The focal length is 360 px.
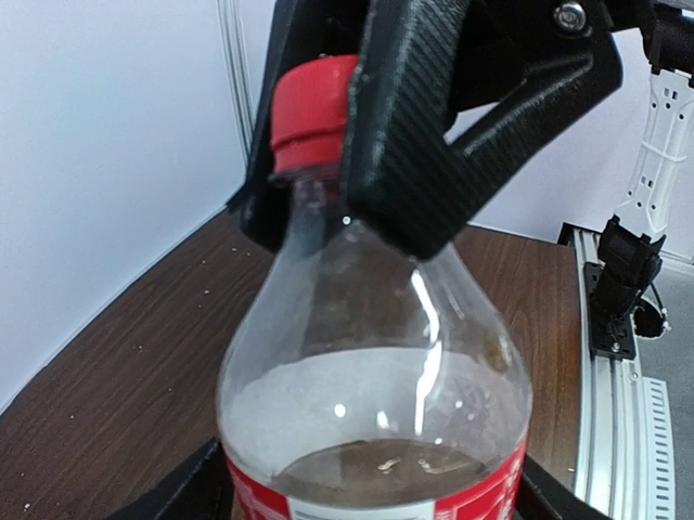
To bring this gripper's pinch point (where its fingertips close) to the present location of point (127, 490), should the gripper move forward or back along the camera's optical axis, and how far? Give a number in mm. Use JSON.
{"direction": "forward", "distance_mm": 194}

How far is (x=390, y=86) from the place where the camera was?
0.038m

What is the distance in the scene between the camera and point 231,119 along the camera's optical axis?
736 millimetres

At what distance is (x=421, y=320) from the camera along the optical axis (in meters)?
0.056

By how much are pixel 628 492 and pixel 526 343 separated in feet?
0.738

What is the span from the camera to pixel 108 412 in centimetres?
36.2

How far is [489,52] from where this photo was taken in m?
0.084

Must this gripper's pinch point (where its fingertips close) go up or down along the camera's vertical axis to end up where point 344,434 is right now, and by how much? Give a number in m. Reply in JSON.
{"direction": "up", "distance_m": 0.028}

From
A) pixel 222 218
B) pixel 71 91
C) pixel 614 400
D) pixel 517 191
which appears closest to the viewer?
pixel 614 400

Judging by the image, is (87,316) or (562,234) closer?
(87,316)

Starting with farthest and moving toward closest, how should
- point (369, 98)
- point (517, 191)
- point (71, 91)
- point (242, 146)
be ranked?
point (242, 146), point (517, 191), point (71, 91), point (369, 98)

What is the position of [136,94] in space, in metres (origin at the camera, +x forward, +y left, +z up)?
(0.504, 0.383, 0.306)

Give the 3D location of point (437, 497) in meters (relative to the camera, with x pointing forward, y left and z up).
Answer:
(0.051, -0.013, -0.037)

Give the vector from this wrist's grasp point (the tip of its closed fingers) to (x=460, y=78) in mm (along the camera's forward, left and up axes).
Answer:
(2, -30, 110)

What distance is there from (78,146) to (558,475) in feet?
2.507

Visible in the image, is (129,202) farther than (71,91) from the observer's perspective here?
Yes

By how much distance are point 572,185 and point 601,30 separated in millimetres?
640

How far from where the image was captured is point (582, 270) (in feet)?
1.723

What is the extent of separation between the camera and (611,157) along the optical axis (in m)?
0.519

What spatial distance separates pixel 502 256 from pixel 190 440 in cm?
52.4

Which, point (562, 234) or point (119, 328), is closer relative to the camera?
point (119, 328)

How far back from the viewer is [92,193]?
478 mm

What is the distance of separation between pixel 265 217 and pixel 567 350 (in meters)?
0.461

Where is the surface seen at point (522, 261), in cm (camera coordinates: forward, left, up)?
(55.4, -27.1, 1.5)

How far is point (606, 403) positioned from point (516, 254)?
11.71 inches

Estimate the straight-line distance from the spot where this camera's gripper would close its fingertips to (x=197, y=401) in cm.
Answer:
35.8

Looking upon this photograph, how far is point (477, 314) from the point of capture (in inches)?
2.37
